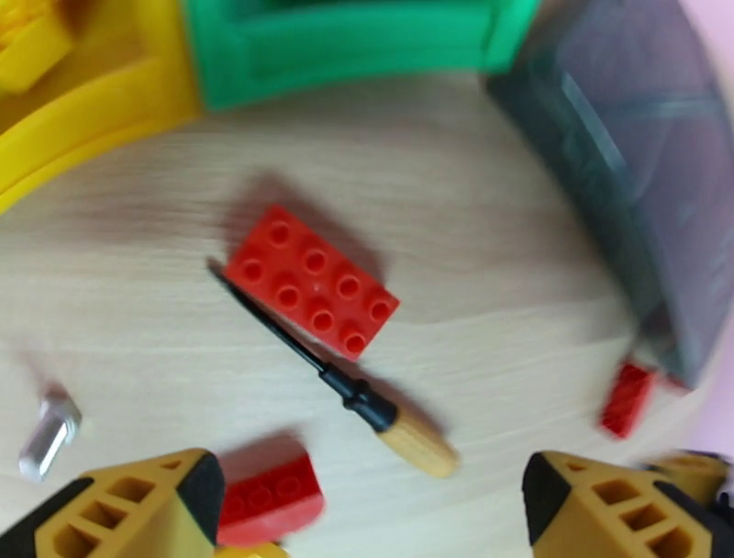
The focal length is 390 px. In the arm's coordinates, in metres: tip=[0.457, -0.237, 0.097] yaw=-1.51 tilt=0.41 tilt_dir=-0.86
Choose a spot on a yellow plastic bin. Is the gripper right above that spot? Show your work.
Yellow plastic bin: pixel (92, 110)
Where the gripper would land: (314, 359)
Gap right in the image ~ -0.076 m
Gap up in the image ~ 0.100 m
Image right, in the arm's axes = (cos(yaw), sin(yaw)) = (cos(-1.51), sin(-1.51)) = (0.061, -0.998)
Image up, in the arm's axes = (-sin(yaw), cos(yaw)) = (0.998, 0.061)
Move = gap right * image right + gap up * image up = -0.076 * (0.061, -0.998) + 0.100 * (0.998, 0.061) = (0.095, 0.082) m
Goal = tip + move = (0.457, -0.237) + (0.095, 0.082) = (0.552, -0.155) m
Distance to move = sqrt(0.095**2 + 0.082**2) = 0.125 m
Lined up (within 0.02 m)? 0.125 >= 0.02, so no
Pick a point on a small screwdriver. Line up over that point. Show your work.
Small screwdriver: pixel (367, 404)
Where the gripper would land: (314, 359)
Gap right in the image ~ 0.022 m
Gap up in the image ~ -0.022 m
Image right, in the arm's axes = (cos(yaw), sin(yaw)) = (cos(-1.51), sin(-1.51)) = (0.061, -0.998)
Image up, in the arm's axes = (-sin(yaw), cos(yaw)) = (0.998, 0.061)
Move = gap right * image right + gap up * image up = 0.022 * (0.061, -0.998) + (-0.022) * (0.998, 0.061) = (-0.021, -0.023) m
Goal = tip + move = (0.457, -0.237) + (-0.021, -0.023) = (0.436, -0.260) m
Distance to move = sqrt((-0.021)**2 + (-0.023)**2) = 0.031 m
Lined up to begin with (within 0.02 m)? 0.031 >= 0.02, so no
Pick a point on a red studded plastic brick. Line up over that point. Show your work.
Red studded plastic brick: pixel (312, 280)
Where the gripper would land: (314, 359)
Gap right in the image ~ -0.002 m
Gap up in the image ~ 0.037 m
Image right, in the arm's axes = (cos(yaw), sin(yaw)) = (cos(-1.51), sin(-1.51)) = (0.061, -0.998)
Image up, in the arm's axes = (-sin(yaw), cos(yaw)) = (0.998, 0.061)
Move = gap right * image right + gap up * image up = -0.002 * (0.061, -0.998) + 0.037 * (0.998, 0.061) = (0.037, 0.004) m
Goal = tip + move = (0.457, -0.237) + (0.037, 0.004) = (0.494, -0.233) m
Distance to move = sqrt(0.037**2 + 0.004**2) = 0.037 m
Lined up to begin with (within 0.02 m)? 0.037 >= 0.02, so no
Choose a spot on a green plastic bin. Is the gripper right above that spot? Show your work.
Green plastic bin: pixel (367, 46)
Where the gripper would land: (314, 359)
Gap right in the image ~ 0.011 m
Gap up in the image ~ 0.119 m
Image right, in the arm's axes = (cos(yaw), sin(yaw)) = (cos(-1.51), sin(-1.51)) = (0.061, -0.998)
Image up, in the arm's axes = (-sin(yaw), cos(yaw)) = (0.998, 0.061)
Move = gap right * image right + gap up * image up = 0.011 * (0.061, -0.998) + 0.119 * (0.998, 0.061) = (0.119, -0.004) m
Goal = tip + move = (0.457, -0.237) + (0.119, -0.004) = (0.576, -0.241) m
Distance to move = sqrt(0.119**2 + (-0.004)**2) = 0.119 m
Lined up (within 0.02 m)? 0.119 >= 0.02, so no
